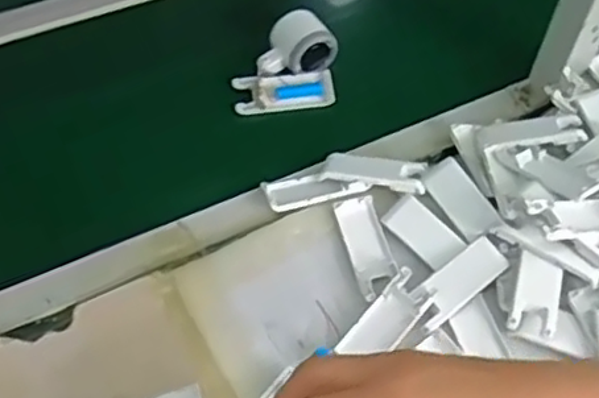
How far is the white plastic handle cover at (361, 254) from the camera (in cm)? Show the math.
Opposite edges: (340, 201), (375, 298)
Physical span ≈ 9.8 cm
Span in pixels = √((375 − 340)² + (298 − 201)²) = 103 px
Focal length ≈ 760 px
Depth = focal length × physical span / span in pixels = 760 × 9.8 / 103 = 72.3 cm
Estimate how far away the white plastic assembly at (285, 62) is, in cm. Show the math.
Opposite edges: (230, 81), (333, 81)
Physical span ≈ 11.2 cm
Span in pixels = 333 − 230 = 103 px
Depth = focal length × physical span / span in pixels = 760 × 11.2 / 103 = 82.6 cm
